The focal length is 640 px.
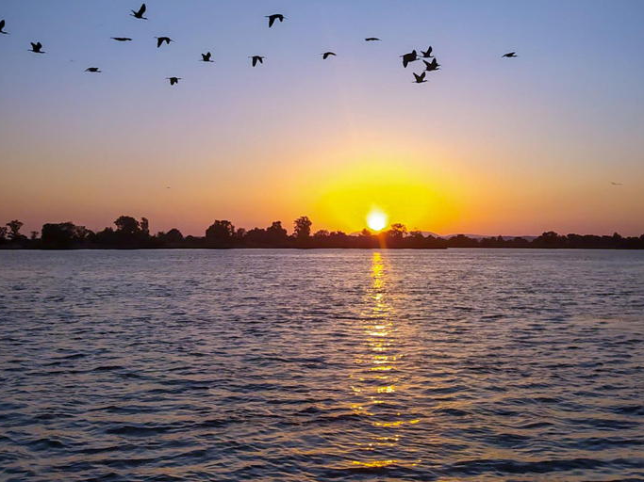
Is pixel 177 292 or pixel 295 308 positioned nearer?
pixel 295 308

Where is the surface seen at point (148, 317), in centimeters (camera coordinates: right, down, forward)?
(-1002, 444, 3709)

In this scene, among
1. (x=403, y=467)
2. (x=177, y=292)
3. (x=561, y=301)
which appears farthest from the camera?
(x=177, y=292)

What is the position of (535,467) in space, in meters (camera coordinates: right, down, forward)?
(3.98, 4.23, 11.99)

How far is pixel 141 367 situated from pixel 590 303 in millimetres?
35494

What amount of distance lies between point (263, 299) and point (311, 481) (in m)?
39.8

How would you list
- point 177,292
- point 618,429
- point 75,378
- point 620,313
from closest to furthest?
point 618,429, point 75,378, point 620,313, point 177,292

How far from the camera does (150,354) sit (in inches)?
945

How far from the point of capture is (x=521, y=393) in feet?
57.6

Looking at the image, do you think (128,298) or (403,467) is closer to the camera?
(403,467)

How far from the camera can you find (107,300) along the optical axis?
1950 inches

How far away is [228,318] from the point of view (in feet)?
120

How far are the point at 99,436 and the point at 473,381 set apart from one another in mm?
10655

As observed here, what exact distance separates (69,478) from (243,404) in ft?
18.4

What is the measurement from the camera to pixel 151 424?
14.8 m

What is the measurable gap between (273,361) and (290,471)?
34.9ft

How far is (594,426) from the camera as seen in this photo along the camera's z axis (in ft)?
47.8

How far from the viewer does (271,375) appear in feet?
65.8

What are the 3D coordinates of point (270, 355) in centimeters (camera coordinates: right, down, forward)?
(-192, 424, 2373)

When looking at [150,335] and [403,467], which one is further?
[150,335]

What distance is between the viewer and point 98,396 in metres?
17.4

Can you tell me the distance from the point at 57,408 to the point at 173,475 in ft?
20.0

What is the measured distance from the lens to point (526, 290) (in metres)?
62.0
